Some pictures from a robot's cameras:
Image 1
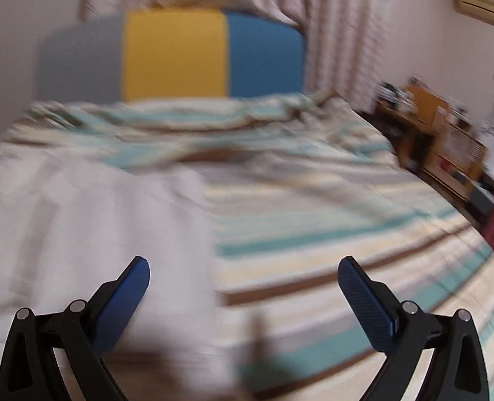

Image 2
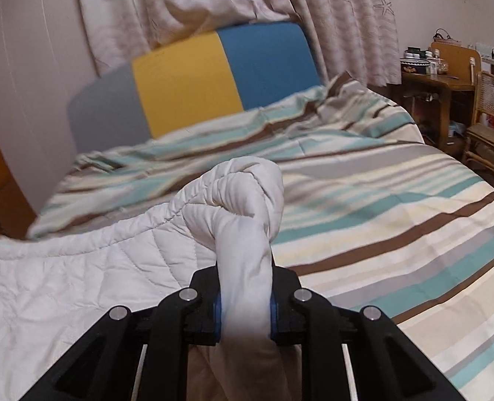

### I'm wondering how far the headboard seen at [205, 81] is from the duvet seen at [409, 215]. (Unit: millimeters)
About 834 millimeters apart.

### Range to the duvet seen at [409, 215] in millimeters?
Roughly 227 millimeters from the viewpoint.

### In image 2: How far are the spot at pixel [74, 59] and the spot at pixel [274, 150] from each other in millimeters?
Looks like 1227 millimeters.

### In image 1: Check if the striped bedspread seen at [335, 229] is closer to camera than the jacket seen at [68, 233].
No.

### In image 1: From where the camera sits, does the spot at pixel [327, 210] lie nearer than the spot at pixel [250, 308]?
No.

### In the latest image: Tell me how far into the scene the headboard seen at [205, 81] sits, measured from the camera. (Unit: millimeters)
I'd say 802 millimeters.

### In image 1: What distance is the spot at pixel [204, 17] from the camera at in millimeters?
It's roughly 641 millimeters from the lens.

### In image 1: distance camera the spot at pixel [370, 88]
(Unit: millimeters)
The spot at pixel [370, 88] sits about 1163 millimeters away.

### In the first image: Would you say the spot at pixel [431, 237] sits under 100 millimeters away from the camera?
No.

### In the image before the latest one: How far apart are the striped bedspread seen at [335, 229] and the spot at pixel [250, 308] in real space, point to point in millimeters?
Close to 143 millimeters.

